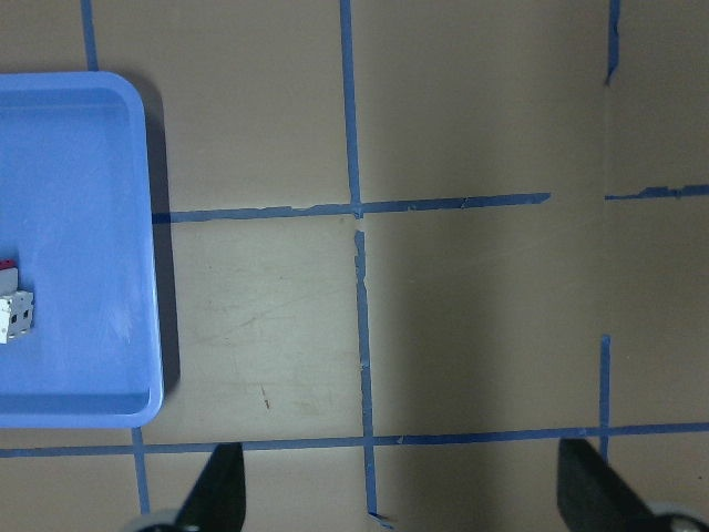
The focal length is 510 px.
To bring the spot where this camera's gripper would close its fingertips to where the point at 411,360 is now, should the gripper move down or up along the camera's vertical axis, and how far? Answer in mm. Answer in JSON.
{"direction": "down", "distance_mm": 35}

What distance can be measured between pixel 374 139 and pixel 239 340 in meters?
0.238

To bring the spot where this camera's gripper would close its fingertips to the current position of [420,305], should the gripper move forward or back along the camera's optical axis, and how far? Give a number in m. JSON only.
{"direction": "forward", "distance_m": 0.346}

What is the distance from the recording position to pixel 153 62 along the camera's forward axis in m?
0.476

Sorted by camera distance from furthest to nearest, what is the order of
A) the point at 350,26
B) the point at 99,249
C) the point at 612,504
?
1. the point at 99,249
2. the point at 350,26
3. the point at 612,504

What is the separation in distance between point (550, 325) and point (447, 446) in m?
0.161

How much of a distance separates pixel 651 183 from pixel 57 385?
62.0cm

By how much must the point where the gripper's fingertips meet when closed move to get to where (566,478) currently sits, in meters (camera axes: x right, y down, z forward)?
(0.044, 0.000, -0.021)

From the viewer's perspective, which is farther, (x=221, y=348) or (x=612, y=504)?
(x=221, y=348)

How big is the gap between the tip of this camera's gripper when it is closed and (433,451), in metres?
0.397

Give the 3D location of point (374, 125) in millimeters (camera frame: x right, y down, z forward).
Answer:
(16, -133, 481)

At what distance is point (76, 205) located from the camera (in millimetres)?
496

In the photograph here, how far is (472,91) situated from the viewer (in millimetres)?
475

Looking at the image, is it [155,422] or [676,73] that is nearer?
[676,73]

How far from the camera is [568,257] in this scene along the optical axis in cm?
49.7

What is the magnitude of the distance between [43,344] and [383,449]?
36.1 cm

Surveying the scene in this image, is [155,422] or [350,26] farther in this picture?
[155,422]

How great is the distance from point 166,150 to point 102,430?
11.63 inches

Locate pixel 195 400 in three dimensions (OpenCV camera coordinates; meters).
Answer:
(-0.165, 0.135, 0.525)

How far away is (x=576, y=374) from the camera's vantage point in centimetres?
51.4

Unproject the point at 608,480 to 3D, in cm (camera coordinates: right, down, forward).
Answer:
(5.9, 5.0, 12.0)

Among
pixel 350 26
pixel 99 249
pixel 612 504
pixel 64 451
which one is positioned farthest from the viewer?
pixel 64 451

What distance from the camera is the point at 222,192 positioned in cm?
49.3

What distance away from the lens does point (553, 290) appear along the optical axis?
0.502m

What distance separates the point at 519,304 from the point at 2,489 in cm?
57.5

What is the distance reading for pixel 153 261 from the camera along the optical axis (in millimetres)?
475

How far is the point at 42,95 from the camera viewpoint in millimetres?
466
